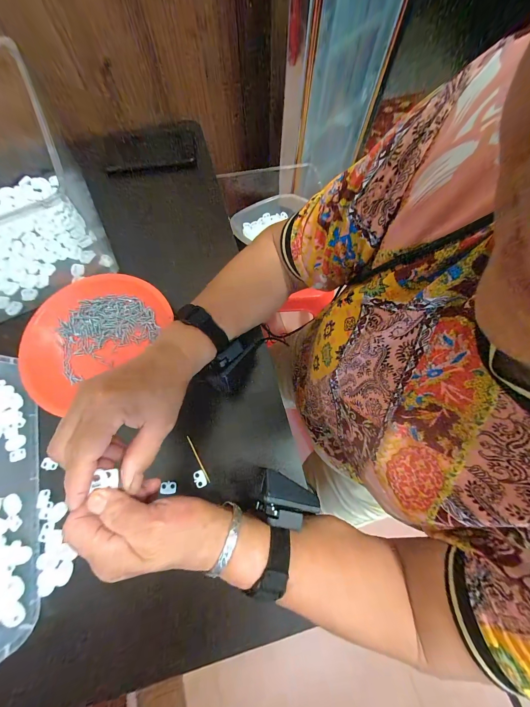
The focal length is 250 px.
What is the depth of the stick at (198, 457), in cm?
31.1
